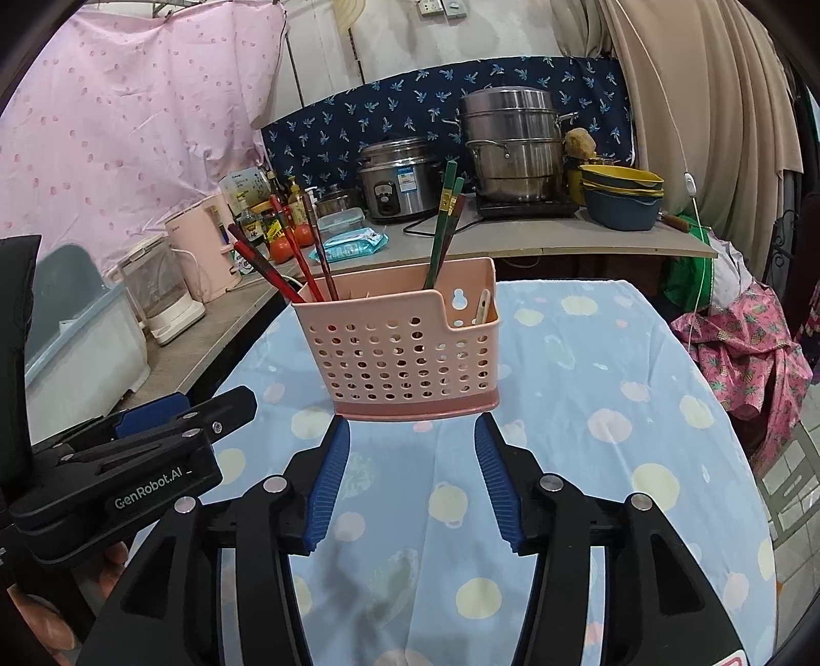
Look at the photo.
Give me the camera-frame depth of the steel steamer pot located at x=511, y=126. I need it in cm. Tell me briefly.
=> About 62.3cm.
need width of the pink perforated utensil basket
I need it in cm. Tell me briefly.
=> 17.7cm
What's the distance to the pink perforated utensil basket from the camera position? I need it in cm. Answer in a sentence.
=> Its depth is about 28.9cm.
